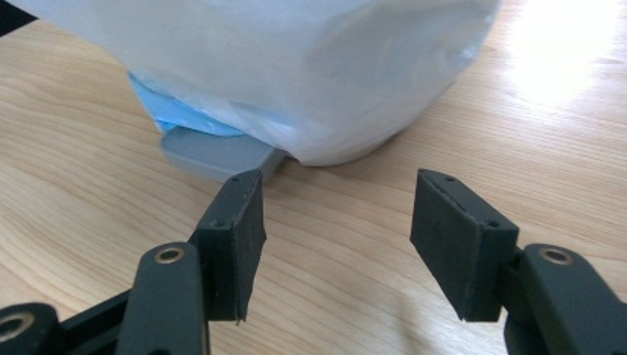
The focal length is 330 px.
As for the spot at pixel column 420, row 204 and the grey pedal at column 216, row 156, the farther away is the grey pedal at column 216, row 156.
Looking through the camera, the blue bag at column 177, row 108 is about 6.7 inches away.
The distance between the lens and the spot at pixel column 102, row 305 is 2.5 inches.
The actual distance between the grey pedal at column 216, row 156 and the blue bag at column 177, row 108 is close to 1.4 inches.
